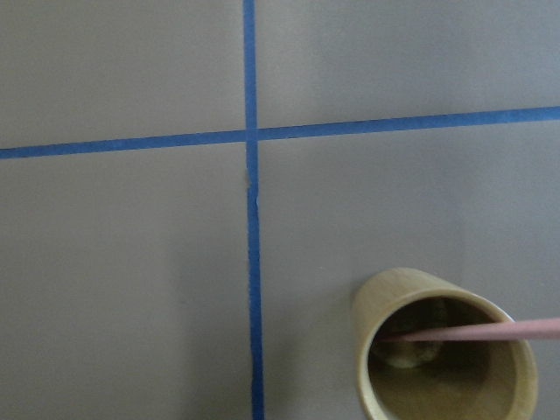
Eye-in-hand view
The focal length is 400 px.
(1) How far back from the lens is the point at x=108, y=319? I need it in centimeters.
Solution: 35.2
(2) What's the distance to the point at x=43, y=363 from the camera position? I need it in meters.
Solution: 0.358
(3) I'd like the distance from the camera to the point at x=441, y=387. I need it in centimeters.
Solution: 26.3
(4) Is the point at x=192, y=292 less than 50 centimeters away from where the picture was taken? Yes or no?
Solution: Yes.
